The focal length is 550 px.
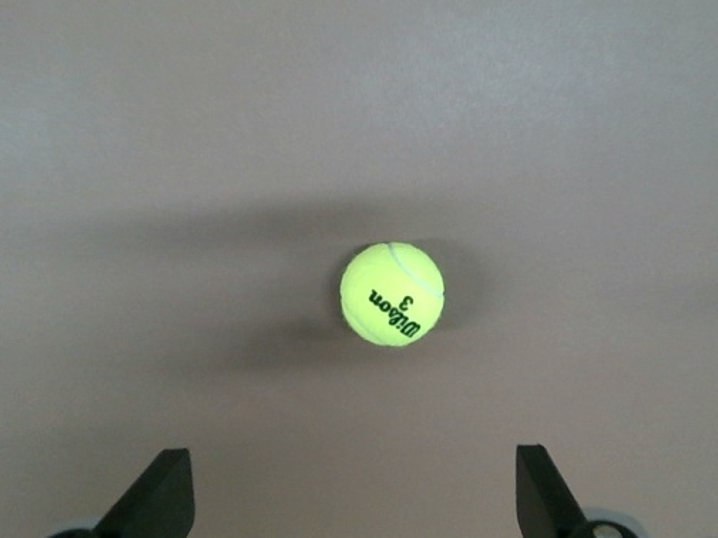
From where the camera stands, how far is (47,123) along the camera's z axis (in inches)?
15.24

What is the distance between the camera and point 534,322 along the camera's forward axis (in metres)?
0.394

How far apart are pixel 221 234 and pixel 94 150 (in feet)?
0.340

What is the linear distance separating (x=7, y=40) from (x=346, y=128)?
234 millimetres

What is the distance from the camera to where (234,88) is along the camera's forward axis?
0.372 meters

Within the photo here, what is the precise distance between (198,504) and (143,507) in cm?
36.2

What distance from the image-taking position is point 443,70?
358 millimetres

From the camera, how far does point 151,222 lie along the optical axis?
39.8cm

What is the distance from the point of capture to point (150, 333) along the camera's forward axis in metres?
0.418

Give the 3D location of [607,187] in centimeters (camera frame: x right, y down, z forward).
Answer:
(17.1, -5.6, 36.7)

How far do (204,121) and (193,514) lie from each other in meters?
0.286

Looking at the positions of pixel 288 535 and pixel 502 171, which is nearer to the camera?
pixel 502 171

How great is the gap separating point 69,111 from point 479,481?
40.3 cm

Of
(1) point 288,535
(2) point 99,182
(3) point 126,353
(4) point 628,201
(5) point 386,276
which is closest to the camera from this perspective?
(5) point 386,276

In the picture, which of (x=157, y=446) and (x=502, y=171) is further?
(x=157, y=446)

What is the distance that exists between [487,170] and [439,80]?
6.8cm

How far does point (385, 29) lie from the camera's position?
35.5cm

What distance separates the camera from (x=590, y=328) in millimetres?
392

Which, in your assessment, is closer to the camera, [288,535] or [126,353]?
[126,353]

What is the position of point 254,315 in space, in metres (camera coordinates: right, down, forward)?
(-0.076, 0.034, 0.409)

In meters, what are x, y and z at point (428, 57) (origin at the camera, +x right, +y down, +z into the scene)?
(0.046, -0.139, 0.357)

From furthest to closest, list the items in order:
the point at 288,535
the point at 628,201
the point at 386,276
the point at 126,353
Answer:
the point at 288,535, the point at 126,353, the point at 628,201, the point at 386,276

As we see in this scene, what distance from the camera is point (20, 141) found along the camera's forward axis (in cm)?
39.2
